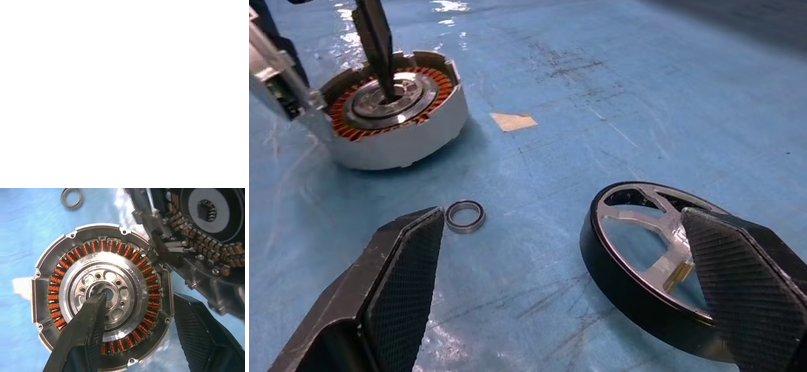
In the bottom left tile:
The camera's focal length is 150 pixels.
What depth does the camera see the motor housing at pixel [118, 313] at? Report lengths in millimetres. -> Looks like 109 mm.
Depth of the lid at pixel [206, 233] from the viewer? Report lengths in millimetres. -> Maybe 60 mm.
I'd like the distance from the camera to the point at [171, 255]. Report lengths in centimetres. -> 8.1 cm.
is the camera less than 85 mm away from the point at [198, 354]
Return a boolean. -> true
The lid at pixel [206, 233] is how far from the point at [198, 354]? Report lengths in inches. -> Close to 2.0 in.
